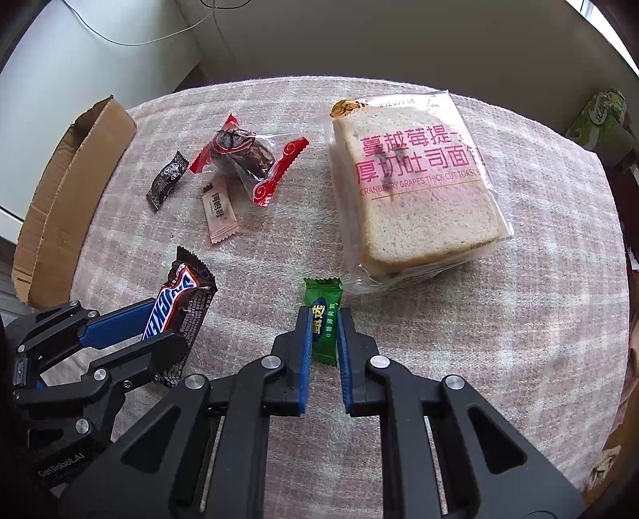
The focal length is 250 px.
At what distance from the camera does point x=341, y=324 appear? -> Estimated at 10.5 cm.
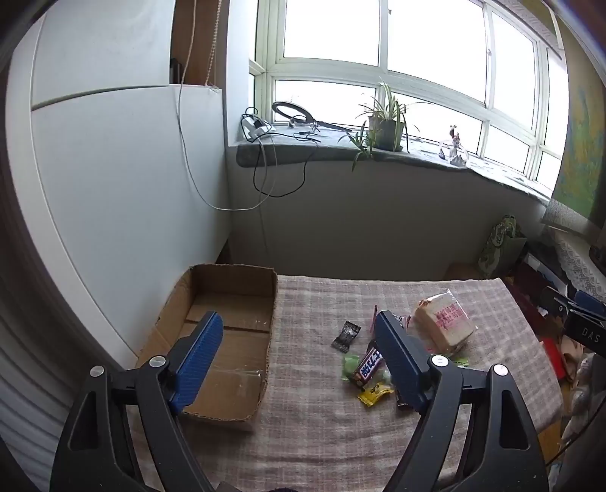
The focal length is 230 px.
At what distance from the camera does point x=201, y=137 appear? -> Estimated at 51.1 cm.
